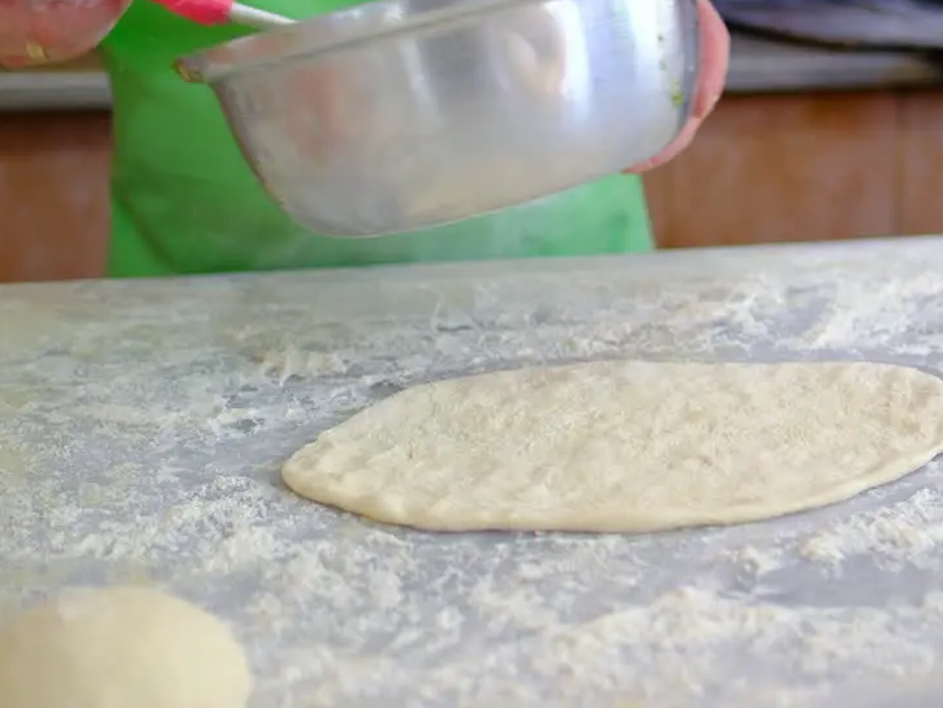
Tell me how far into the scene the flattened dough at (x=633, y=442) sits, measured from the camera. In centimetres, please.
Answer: 105.5 centimetres
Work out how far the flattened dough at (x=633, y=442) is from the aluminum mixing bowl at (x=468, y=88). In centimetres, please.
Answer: 21.2 centimetres
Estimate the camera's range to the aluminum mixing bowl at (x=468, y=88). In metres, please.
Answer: 0.982 metres
